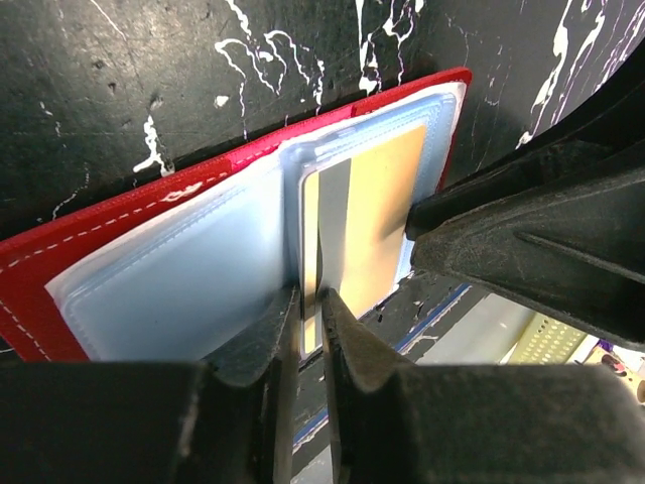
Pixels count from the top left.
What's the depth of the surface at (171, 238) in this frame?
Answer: ~9.5 centimetres.
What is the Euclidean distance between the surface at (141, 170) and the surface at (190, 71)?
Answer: ~2.4 centimetres.
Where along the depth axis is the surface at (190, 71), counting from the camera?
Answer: ~8.4 centimetres.
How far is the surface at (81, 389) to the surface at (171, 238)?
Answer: ~6.6 centimetres.
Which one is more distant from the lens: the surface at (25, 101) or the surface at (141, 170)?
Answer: The surface at (141, 170).
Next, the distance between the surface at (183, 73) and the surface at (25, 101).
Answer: ~3.0 centimetres.
